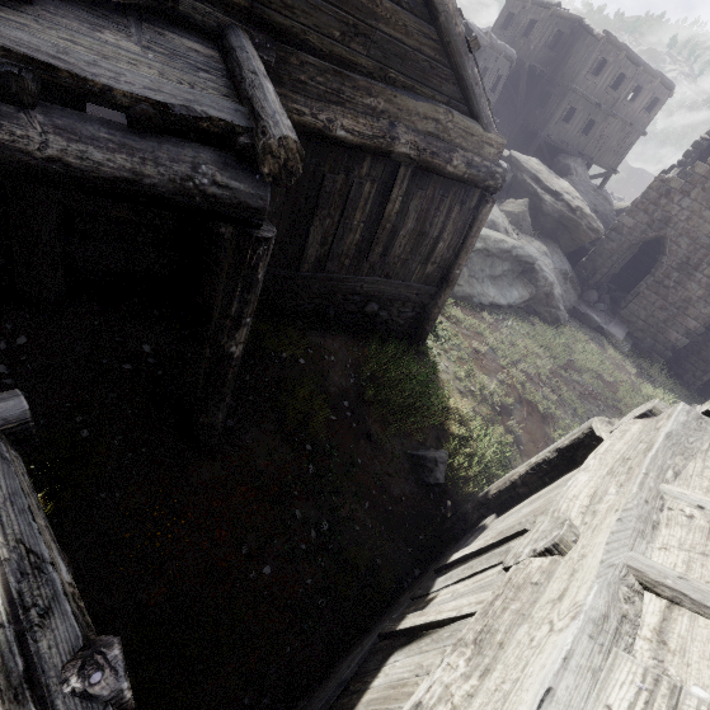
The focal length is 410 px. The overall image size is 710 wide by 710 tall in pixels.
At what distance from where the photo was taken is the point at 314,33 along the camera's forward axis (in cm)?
500

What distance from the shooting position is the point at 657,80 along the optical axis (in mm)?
28447

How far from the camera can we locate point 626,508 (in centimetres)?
245

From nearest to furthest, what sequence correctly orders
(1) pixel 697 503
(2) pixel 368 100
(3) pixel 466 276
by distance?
(1) pixel 697 503 → (2) pixel 368 100 → (3) pixel 466 276

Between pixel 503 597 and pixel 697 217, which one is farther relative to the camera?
pixel 697 217

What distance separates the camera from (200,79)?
3.77 meters

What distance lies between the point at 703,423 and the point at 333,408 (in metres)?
4.90

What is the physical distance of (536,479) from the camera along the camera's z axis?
522 cm

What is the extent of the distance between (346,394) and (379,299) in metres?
2.13

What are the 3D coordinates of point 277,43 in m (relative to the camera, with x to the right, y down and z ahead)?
(-0.92, -3.67, 4.90)

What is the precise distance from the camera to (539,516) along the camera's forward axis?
12.7 feet

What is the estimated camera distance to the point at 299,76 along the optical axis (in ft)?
17.0

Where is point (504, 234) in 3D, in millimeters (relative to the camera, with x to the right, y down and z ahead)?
(6101, -4895, 16908)

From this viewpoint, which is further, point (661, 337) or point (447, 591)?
point (661, 337)

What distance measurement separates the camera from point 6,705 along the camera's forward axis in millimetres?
1051

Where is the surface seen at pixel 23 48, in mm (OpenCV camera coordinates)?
(-2221, -2042, 2737)

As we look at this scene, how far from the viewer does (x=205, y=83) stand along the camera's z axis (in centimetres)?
377

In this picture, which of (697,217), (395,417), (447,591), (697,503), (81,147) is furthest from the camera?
(697,217)

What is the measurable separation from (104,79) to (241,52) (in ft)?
5.69

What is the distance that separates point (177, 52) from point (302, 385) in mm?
4465

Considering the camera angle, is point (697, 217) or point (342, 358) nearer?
point (342, 358)

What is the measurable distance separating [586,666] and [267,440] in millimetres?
5240

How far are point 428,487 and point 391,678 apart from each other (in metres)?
4.59
